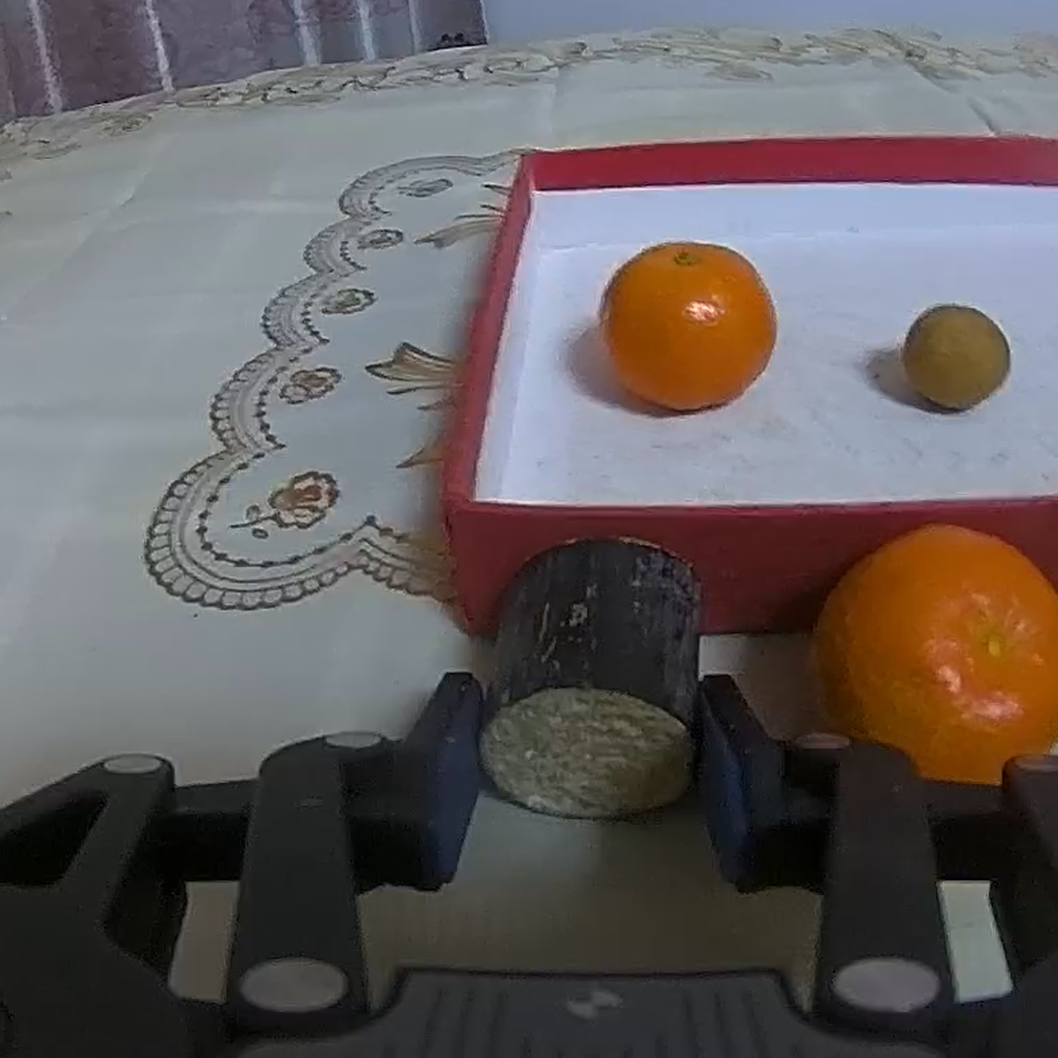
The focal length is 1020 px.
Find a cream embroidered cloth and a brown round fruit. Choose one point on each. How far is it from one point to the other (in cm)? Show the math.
Cream embroidered cloth: at (50, 468), depth ≈ 25.2 cm
Brown round fruit: at (955, 358), depth ≈ 23.1 cm
Difference in the image plane ≈ 23.8 cm
Depth difference = 25.2 - 23.1 = 2.1 cm
Straight-line distance = √(difference in the image plane² + depth difference²) = √(23.8² + 2.1²) = 23.9 cm
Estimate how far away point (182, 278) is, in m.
0.346
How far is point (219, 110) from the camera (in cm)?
53.3
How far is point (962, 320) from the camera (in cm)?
23.2
